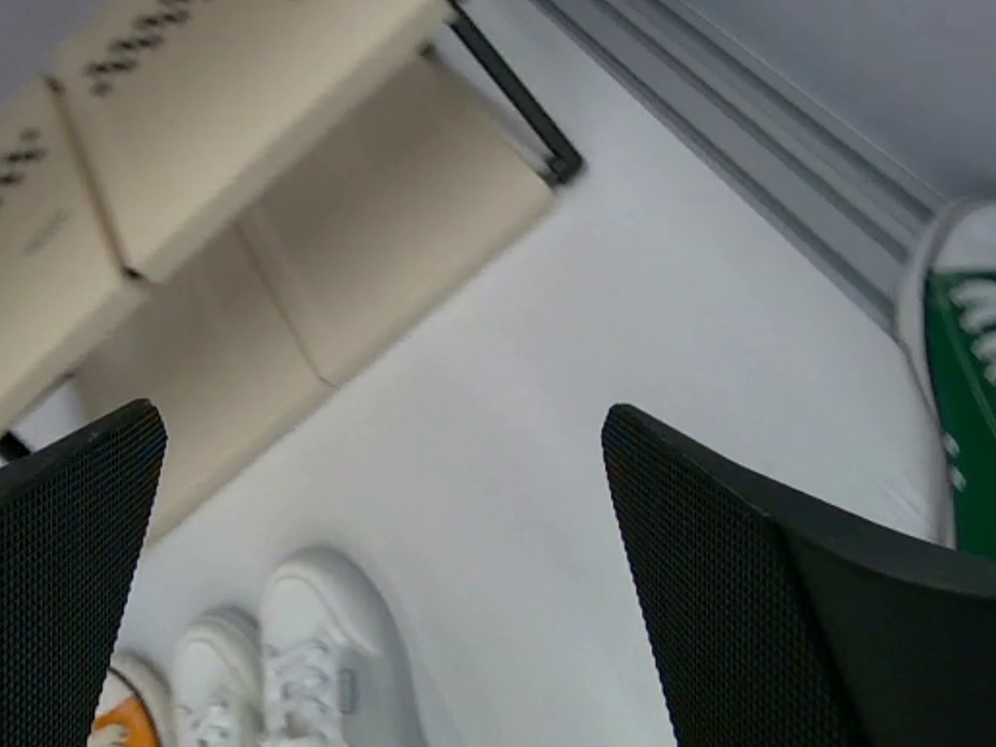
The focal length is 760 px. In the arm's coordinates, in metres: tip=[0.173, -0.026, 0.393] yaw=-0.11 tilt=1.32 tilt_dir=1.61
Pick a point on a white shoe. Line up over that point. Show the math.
White shoe: pixel (219, 693)
Spot straight below the gripper: (695, 582)
Offset right in the image ~ -0.311 m
Offset up in the image ~ -0.066 m
Image right, in the arm's axes = (cos(yaw), sin(yaw)) = (cos(-0.11), sin(-0.11)) = (0.994, -0.110)
Image up, in the arm's axes = (-sin(yaw), cos(yaw)) = (0.110, 0.994)
Move = offset right * image right + offset up * image up = -0.311 * (0.994, -0.110) + (-0.066) * (0.110, 0.994) = (-0.316, -0.031) m
Target = tip + move = (0.173, -0.026) + (-0.316, -0.031) = (-0.143, -0.057) m
Length of the move = sqrt((-0.316)**2 + (-0.031)**2) = 0.318 m
Lined up to begin with (within 0.02 m)? 0.318 >= 0.02, so no
